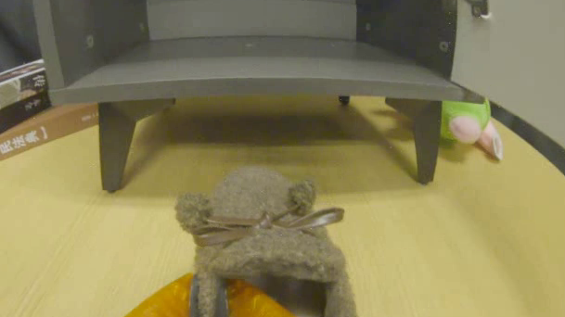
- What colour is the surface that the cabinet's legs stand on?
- The surface under the cabinet's legs is a pale yellow.
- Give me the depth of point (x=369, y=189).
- 0.295 m
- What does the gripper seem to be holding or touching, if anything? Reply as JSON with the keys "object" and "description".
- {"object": "plush toy", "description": "fuzzy and brownish-grey, with small round ears and a brown ribbon bow"}
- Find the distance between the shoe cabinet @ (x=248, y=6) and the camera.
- 0.411 m
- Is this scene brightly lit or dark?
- The scene is fairly brightly lit, so the things in it are easy to see.
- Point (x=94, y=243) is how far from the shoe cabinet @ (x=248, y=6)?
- 0.420 m
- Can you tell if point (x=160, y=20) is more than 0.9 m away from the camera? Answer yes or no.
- no
